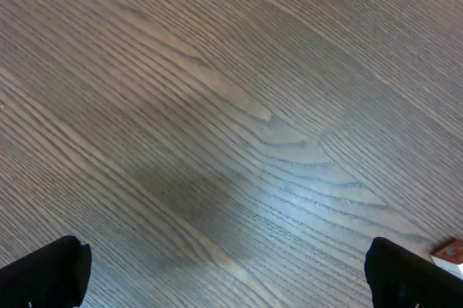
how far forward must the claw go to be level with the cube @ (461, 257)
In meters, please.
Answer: 0.095
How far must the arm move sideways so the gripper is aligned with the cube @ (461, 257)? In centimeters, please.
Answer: right 19.9
